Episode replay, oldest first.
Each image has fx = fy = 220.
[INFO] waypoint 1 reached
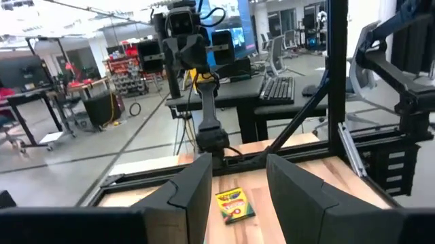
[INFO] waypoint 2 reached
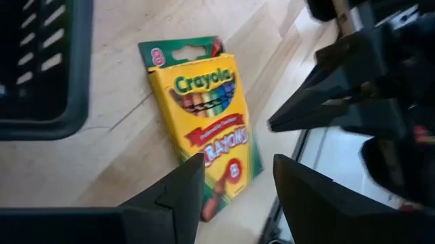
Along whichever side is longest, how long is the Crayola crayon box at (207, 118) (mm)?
113 millimetres

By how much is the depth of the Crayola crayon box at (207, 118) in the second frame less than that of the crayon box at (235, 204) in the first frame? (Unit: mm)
387 millimetres

